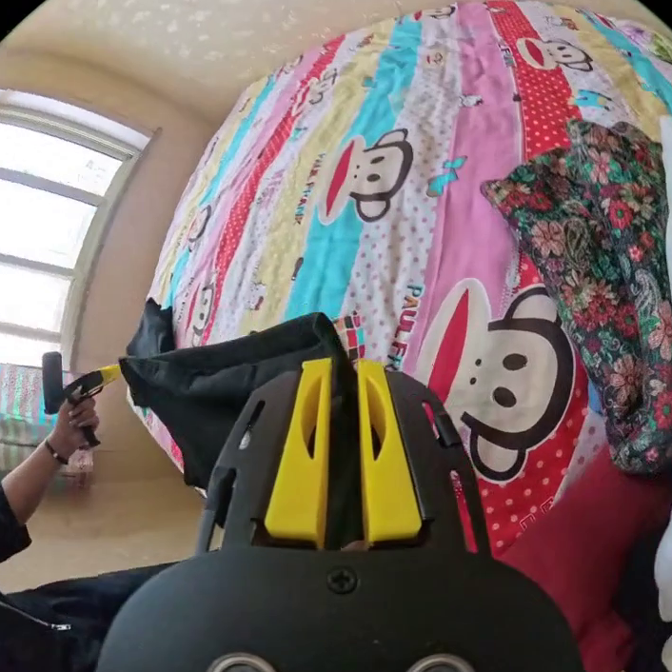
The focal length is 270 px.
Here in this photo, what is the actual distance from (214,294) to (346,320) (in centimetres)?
36.8

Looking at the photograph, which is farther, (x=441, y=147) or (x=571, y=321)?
(x=441, y=147)

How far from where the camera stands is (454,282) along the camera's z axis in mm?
284

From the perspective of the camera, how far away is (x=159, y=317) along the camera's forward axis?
2.205ft

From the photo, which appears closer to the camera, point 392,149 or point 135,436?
point 392,149

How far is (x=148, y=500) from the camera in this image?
3.593 ft

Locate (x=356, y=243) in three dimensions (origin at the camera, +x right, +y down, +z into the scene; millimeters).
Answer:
(28, -134, 373)

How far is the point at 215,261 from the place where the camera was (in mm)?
614

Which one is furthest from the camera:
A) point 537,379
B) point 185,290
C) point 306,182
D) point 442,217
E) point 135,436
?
point 135,436

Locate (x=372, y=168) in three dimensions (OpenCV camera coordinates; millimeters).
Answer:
(55, -266, 381)

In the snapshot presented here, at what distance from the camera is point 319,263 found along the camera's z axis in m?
0.40

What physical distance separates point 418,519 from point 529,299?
0.851ft

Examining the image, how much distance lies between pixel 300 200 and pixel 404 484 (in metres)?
0.50

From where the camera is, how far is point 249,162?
26.32 inches

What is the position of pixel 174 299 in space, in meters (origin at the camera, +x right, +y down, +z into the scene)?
(-0.495, -0.126, 0.739)

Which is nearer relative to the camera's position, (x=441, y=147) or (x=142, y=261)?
(x=441, y=147)

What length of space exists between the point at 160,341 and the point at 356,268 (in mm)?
585

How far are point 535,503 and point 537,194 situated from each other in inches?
11.50

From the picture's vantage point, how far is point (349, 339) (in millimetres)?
346

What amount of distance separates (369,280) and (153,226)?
1377mm

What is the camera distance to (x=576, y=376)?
18.3cm

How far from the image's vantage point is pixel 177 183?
119.4 cm

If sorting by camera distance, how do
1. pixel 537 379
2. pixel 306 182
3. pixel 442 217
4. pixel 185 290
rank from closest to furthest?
pixel 537 379
pixel 442 217
pixel 306 182
pixel 185 290
